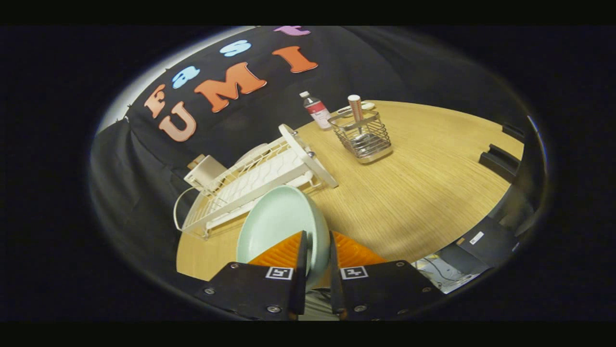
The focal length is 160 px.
Taking the wooden table at pixel column 423, row 193 as the reference, how far behind it is the white cap at pixel column 304, row 94 in depth, in millimeters?
Answer: That's about 275 mm.
What is the distance between the camera and pixel column 370, row 209, in millimeters?
Answer: The depth is 216 mm.
I need to know: is pixel column 270, row 184 over 200 mm from the camera? Return a boolean.
Answer: true
Which is at less depth: pixel column 344, row 269 or pixel column 254, row 252?
Answer: Should be pixel column 344, row 269.
depth from camera for pixel column 258, row 192
Answer in millimeters.
Answer: The camera is 274 mm from pixel column 258, row 192.
I need the actual distance from the wooden table at pixel column 423, row 193 to the white cap at pixel column 304, row 94, not the on-screen one. Answer in millimeters.
Answer: ~481 mm
